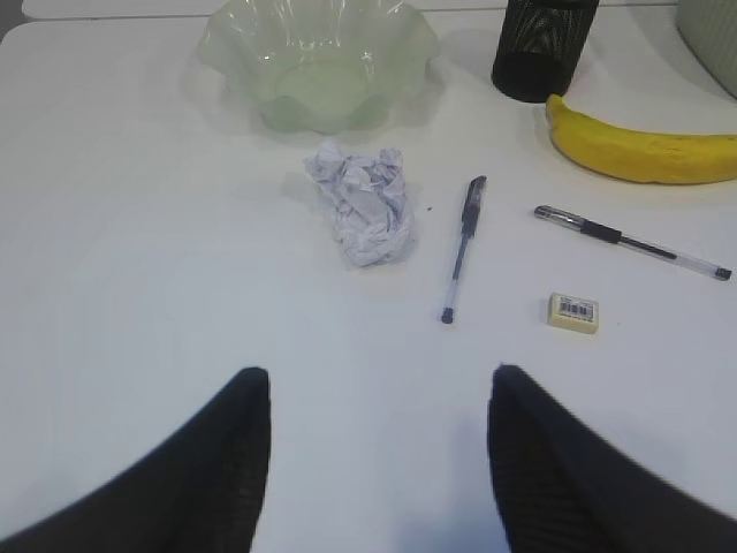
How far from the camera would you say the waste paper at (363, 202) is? 16.5 inches
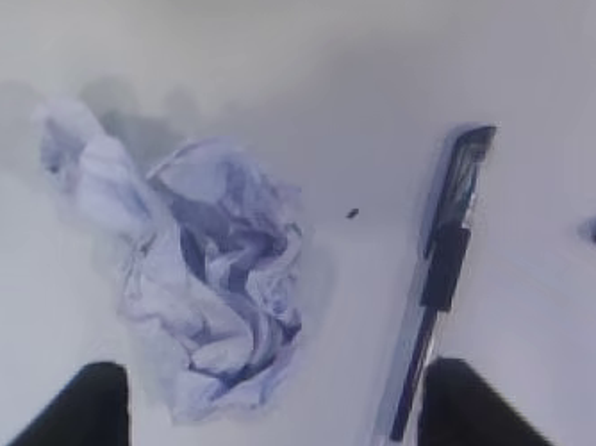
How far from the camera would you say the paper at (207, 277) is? 9.6 inches
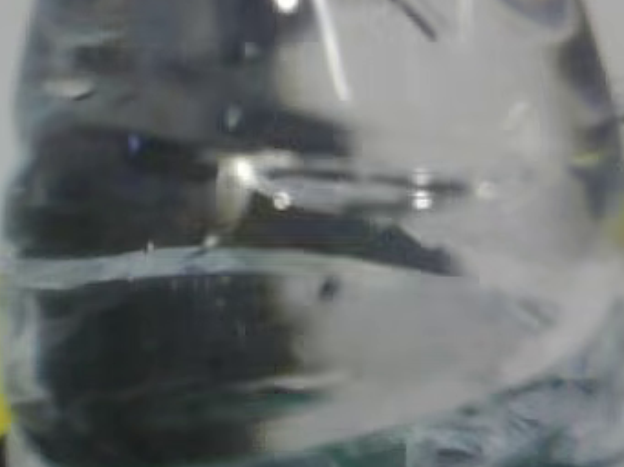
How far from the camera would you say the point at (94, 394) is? 4.0 inches
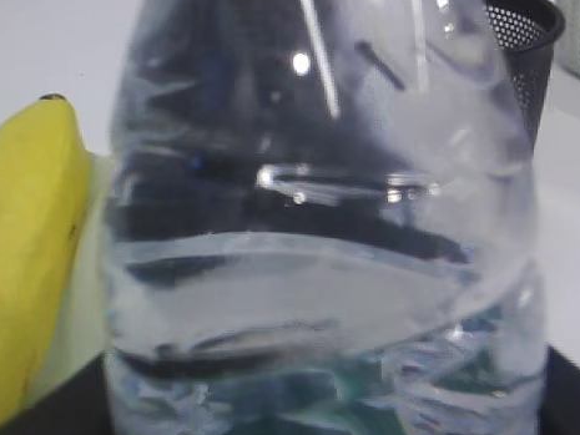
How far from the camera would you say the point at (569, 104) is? 14.2 inches
